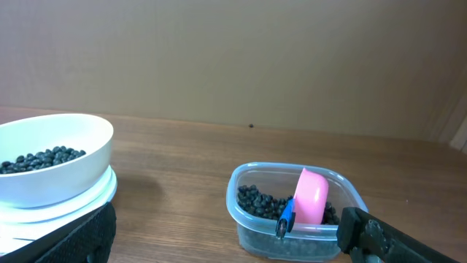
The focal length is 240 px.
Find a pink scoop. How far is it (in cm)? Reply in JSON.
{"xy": [310, 196], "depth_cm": 27.5}
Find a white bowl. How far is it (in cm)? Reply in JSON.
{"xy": [36, 188], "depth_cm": 25.4}
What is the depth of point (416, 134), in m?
0.62
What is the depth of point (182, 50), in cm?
56.6
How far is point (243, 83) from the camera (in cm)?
59.1
